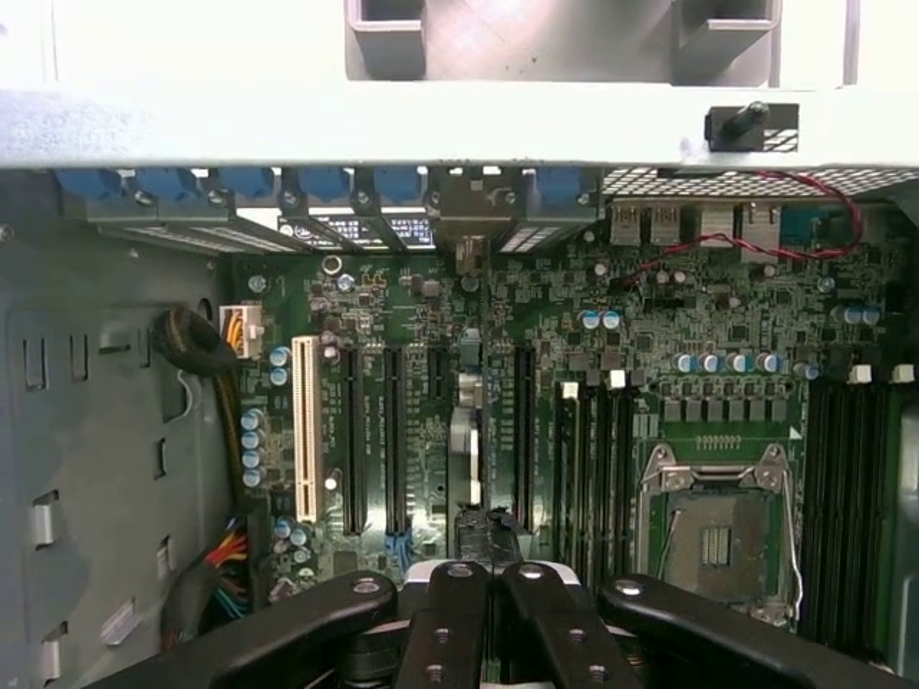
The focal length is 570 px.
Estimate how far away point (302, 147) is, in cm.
11.4
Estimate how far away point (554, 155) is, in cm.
11.5
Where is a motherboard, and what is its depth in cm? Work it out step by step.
Position in the image: (621, 394)
Edge pixels: (243, 436), (860, 416)
Size in pixels = √((860 - 243)² + (436 - 416)²) = 617 px
Physical size ≈ 29.4 cm
Depth = focal length · physical size / size in pixels = 570 · 29.4 / 617 = 27.2 cm
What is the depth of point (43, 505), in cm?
14.9
